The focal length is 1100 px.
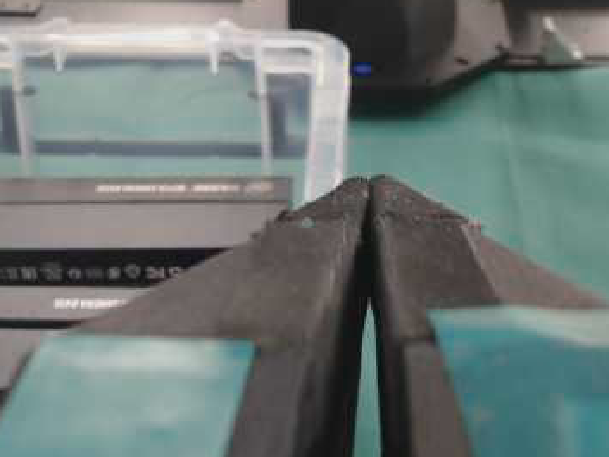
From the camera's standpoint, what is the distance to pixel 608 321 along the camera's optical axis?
2.77 inches

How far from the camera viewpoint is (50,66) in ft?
1.689

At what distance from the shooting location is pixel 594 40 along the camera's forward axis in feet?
2.813

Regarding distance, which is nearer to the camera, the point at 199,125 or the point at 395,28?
the point at 199,125

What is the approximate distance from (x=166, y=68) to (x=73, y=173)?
8.5 cm

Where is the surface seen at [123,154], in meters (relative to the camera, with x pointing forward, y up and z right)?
(0.549, 0.037, -0.090)

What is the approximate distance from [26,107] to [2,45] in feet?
0.114

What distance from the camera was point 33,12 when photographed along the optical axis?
912mm

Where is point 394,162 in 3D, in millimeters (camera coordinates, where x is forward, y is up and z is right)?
(723, 43, 59)

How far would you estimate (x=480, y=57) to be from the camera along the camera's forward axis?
80.8 cm

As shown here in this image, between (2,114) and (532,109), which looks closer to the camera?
(2,114)

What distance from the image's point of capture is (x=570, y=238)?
646 millimetres

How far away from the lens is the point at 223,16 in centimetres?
90.5

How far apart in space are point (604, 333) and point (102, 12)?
0.885 m

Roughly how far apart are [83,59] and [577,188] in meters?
0.333

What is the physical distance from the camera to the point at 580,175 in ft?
2.318

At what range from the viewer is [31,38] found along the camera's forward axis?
506mm

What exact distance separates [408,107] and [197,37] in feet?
0.999

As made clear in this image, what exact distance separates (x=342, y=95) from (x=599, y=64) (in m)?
0.429

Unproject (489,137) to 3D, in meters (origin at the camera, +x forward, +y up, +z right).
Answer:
(0.748, 0.063, 0.127)
